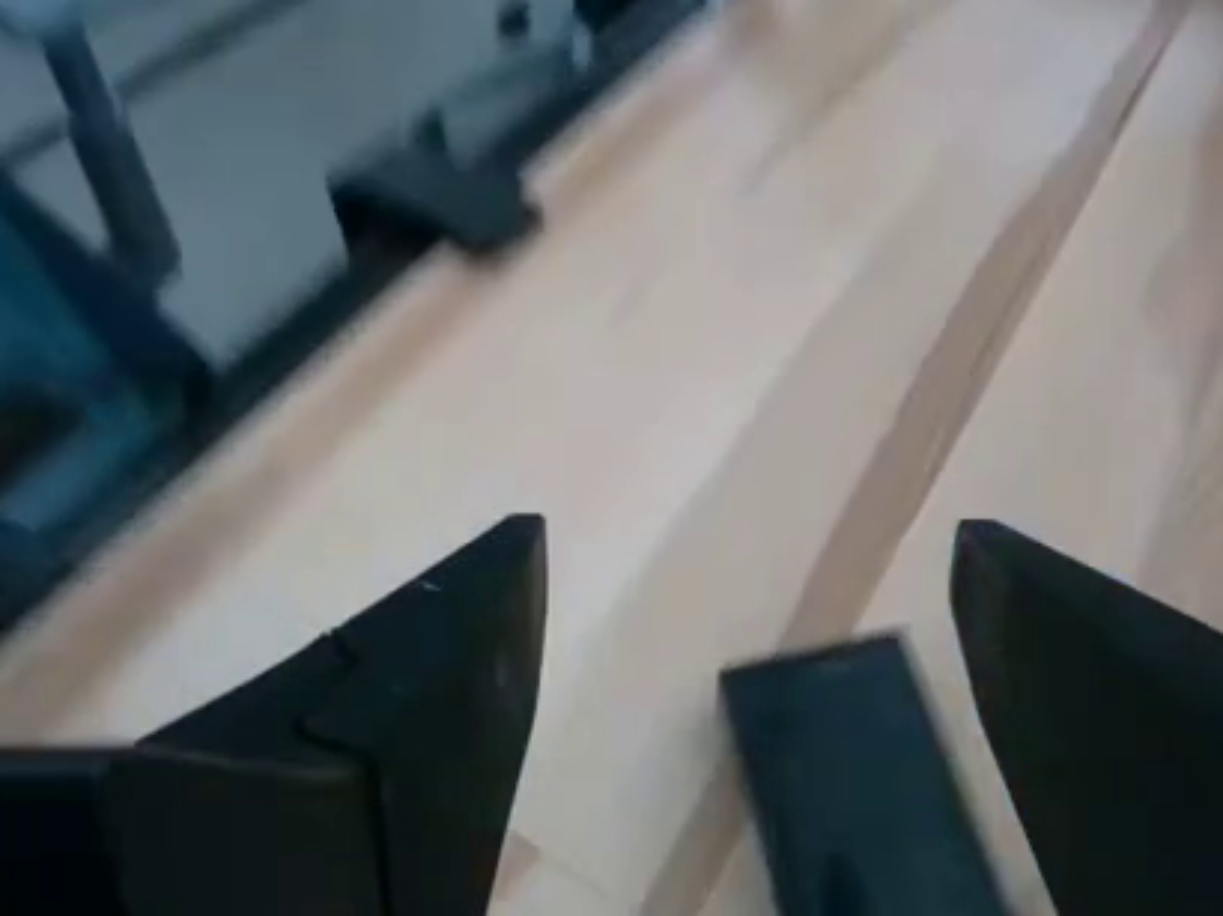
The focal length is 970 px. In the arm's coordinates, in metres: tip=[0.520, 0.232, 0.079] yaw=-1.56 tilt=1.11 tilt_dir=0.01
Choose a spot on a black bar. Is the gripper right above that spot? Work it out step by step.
Black bar: pixel (854, 777)
Where the gripper would land: (723, 813)
Error right in the picture ≈ 0.020 m
Error up in the picture ≈ 0.001 m
Picture right, in the arm's axes = (cos(yaw), sin(yaw)) = (cos(-1.56), sin(-1.56)) = (0.011, -1.000)
Picture up, in the arm's axes = (-sin(yaw), cos(yaw)) = (1.000, 0.011)
Move = error right * picture right + error up * picture up = 0.020 * (0.011, -1.000) + 0.001 * (1.000, 0.011) = (0.001, -0.020) m
Goal = tip + move = (0.520, 0.232) + (0.001, -0.020) = (0.521, 0.212) m
Distance to move = sqrt(0.001^2 + (-0.020)^2) = 0.02002 m
Lined up (within 0.02 m)? 0.02002 >= 0.02, so no
